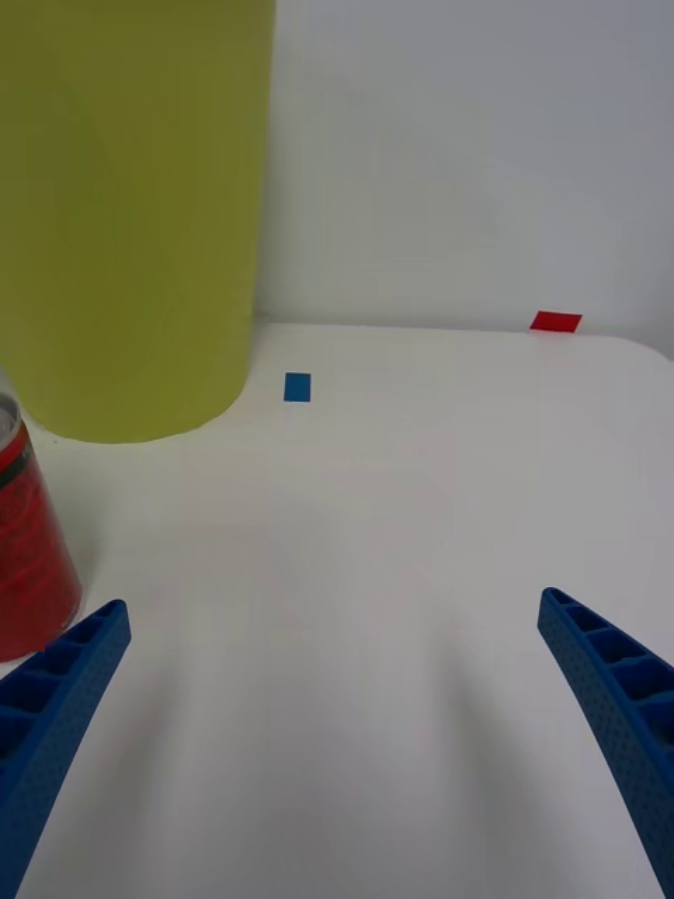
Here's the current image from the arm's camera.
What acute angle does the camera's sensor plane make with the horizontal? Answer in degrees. 51°
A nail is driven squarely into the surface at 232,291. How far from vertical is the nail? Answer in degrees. 85°
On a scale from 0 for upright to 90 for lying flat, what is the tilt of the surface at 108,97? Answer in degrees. 8°
